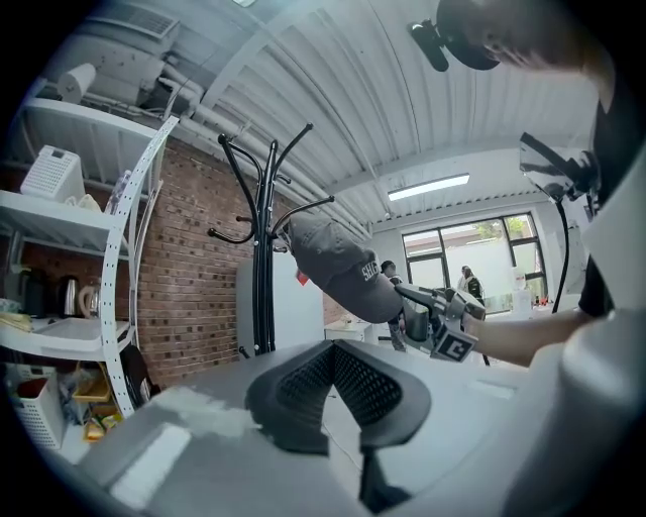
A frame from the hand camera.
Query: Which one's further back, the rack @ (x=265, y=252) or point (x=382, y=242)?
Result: point (x=382, y=242)
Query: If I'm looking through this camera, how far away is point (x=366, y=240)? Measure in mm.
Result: 3834 millimeters
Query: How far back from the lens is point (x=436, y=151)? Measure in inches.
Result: 56 inches
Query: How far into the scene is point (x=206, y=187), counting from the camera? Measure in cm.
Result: 107 centimeters
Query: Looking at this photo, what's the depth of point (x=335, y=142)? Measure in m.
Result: 1.51 meters
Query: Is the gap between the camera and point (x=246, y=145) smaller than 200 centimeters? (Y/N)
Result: Y
